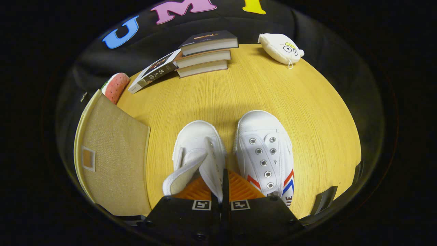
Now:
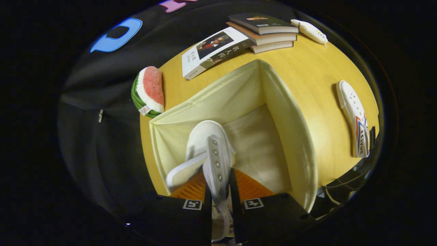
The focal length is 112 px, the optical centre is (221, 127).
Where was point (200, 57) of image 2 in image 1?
[142, 76]
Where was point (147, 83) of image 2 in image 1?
[109, 87]
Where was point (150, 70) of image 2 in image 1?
[118, 76]
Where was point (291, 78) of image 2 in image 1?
[187, 104]
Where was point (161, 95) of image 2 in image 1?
[114, 100]
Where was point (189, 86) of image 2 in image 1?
[129, 99]
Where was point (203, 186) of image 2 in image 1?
on the gripper
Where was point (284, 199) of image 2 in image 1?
on the gripper
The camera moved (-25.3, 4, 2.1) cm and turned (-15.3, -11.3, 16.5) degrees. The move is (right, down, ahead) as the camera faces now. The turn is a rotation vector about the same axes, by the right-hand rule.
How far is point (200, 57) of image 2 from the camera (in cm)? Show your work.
In image 1: (142, 76)
Lens distortion: too large to triangulate
Depth ≈ 29.9 cm
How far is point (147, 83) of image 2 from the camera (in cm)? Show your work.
In image 1: (109, 87)
Lens distortion: too large to triangulate
Depth ≈ 33.3 cm
